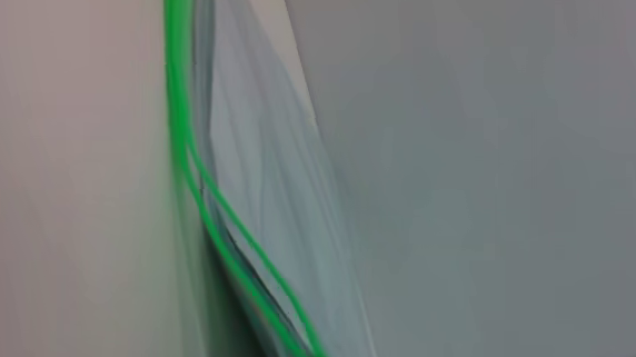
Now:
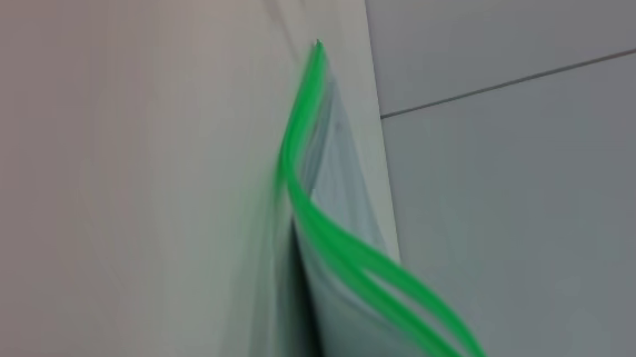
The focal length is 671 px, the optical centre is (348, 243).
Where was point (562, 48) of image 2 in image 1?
out of view
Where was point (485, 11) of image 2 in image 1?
out of view
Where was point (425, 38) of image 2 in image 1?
out of view
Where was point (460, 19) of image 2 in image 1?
out of view
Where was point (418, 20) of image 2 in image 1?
out of view
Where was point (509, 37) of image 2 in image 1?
out of view
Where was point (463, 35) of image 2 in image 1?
out of view
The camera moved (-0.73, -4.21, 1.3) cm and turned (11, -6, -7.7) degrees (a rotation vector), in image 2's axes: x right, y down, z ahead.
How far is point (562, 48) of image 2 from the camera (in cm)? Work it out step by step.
In image 1: out of view, so can't triangulate
Depth by eye ~ 51.6 cm
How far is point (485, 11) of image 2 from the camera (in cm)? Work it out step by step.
In image 1: out of view, so can't triangulate
Depth by eye ~ 53.6 cm
